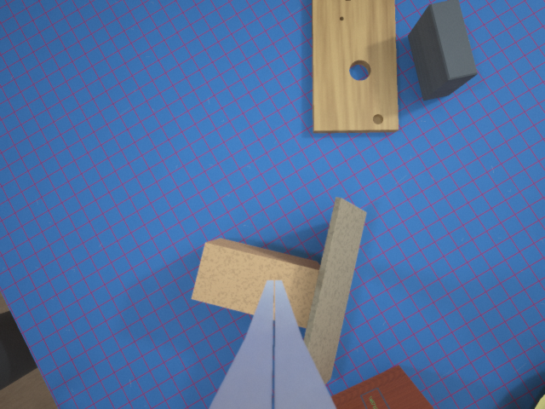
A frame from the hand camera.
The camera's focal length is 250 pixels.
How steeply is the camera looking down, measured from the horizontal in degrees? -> 86
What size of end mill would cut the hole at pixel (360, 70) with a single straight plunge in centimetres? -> 2.3
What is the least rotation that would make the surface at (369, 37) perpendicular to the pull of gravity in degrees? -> 0
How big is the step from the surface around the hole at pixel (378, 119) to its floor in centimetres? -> 0.5
